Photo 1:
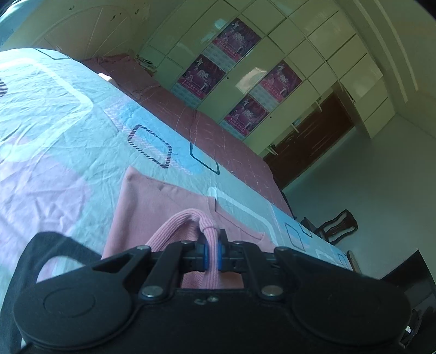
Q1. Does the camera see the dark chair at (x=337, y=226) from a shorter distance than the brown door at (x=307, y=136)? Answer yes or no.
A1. Yes

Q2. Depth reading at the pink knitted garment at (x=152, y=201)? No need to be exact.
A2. 0.3 metres

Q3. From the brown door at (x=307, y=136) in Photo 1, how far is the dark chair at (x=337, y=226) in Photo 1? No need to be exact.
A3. 1.5 metres

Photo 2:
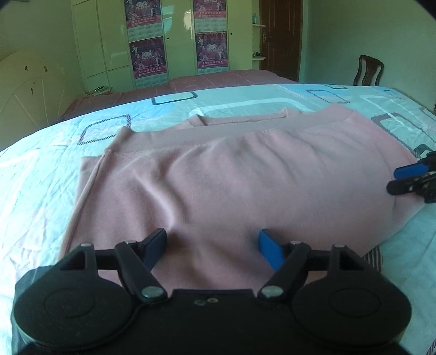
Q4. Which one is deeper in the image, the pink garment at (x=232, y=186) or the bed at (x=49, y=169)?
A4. The bed

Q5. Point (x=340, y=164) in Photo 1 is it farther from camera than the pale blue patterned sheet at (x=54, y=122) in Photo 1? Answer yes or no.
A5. Yes

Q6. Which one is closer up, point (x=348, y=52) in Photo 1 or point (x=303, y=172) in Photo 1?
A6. Point (x=348, y=52) in Photo 1

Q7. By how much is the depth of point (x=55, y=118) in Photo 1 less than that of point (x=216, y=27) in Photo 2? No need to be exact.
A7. 1.6 metres

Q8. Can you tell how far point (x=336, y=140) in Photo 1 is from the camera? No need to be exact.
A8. 3.1 metres

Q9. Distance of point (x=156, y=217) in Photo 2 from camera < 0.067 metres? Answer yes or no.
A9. No

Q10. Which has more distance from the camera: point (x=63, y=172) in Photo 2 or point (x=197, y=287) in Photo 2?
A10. Point (x=63, y=172) in Photo 2

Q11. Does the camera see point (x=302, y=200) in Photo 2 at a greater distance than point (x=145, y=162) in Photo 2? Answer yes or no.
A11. No

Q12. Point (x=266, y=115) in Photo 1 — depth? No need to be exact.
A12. 2.4 metres

